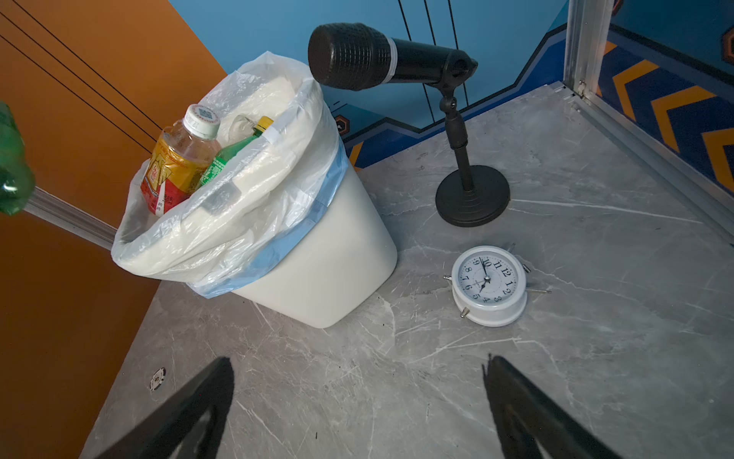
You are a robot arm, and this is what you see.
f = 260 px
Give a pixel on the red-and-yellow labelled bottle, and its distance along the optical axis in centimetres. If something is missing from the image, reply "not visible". (175,170), 27 centimetres
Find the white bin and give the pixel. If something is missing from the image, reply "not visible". (325,270)
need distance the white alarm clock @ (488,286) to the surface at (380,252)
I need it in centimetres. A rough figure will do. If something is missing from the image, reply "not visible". 14 centimetres.
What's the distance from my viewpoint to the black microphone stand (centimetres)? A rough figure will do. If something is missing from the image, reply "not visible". 41 centimetres.
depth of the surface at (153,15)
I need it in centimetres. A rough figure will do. 41 centimetres.
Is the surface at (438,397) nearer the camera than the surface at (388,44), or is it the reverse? The surface at (388,44).
